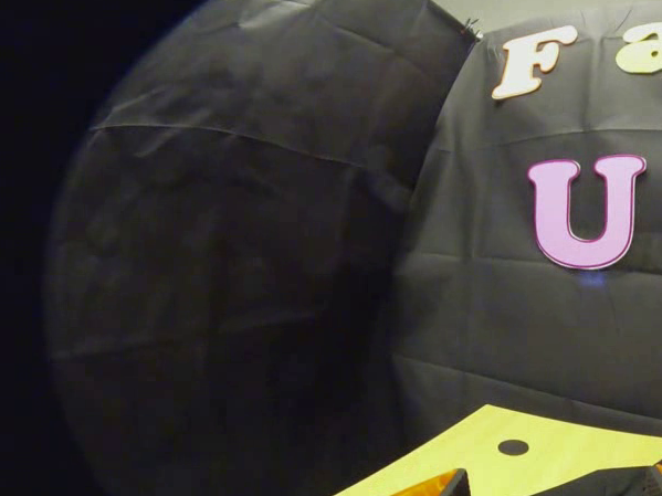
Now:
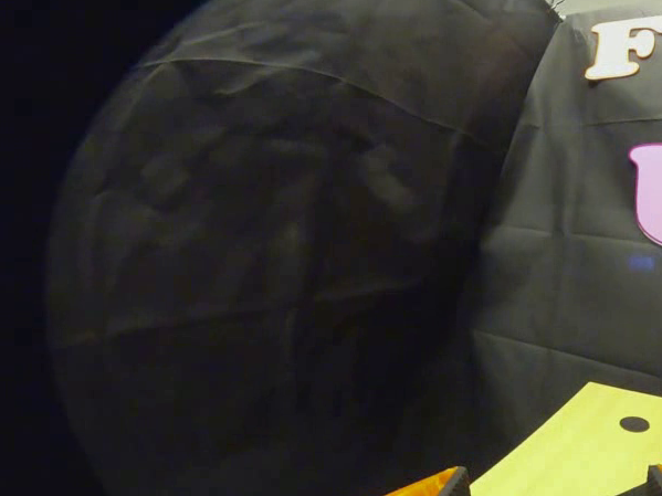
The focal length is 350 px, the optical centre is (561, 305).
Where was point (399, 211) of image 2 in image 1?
[297, 247]
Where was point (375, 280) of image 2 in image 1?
[277, 311]
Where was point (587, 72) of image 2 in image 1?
[494, 91]
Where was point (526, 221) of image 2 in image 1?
[437, 246]
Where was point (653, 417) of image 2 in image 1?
[536, 440]
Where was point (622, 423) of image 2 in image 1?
[501, 447]
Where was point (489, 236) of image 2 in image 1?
[401, 263]
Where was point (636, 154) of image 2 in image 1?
[533, 172]
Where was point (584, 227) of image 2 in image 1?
[485, 249]
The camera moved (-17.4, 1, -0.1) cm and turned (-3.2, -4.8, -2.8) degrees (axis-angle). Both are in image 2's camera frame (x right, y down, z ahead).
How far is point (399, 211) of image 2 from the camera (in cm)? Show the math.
Same point in image 1: (297, 247)
Lens distortion: too large to triangulate
Depth by eye ≈ 58.1 cm
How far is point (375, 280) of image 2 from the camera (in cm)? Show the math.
Same point in image 1: (277, 311)
Lens distortion: too large to triangulate
Depth by eye ≈ 56.1 cm
